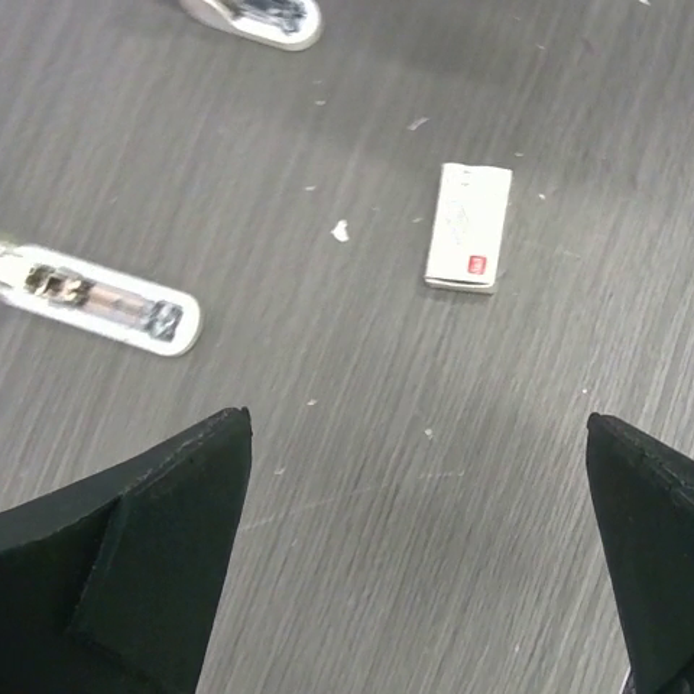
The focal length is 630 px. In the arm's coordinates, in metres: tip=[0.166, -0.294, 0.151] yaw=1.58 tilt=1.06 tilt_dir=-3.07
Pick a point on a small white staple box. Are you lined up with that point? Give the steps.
Small white staple box: at (472, 203)
Where the gripper would land if lowered vertically: (453, 445)
Gap right in the picture ~ 0.010 m
Gap up in the picture ~ 0.107 m
Picture right, in the arm's axes = (cos(yaw), sin(yaw)) = (cos(1.58), sin(1.58)) = (-0.009, 1.000)
Picture up, in the arm's axes = (-sin(yaw), cos(yaw)) = (-1.000, -0.009)
Move = gap right * picture right + gap up * picture up = 0.010 * (-0.009, 1.000) + 0.107 * (-1.000, -0.009) = (-0.107, 0.009) m
Goal = tip + move = (0.166, -0.294) + (-0.107, 0.009) = (0.059, -0.285) m
Length of the move = sqrt((-0.107)**2 + 0.009**2) = 0.107 m
Lined up (within 0.02 m)? 0.107 >= 0.02, so no
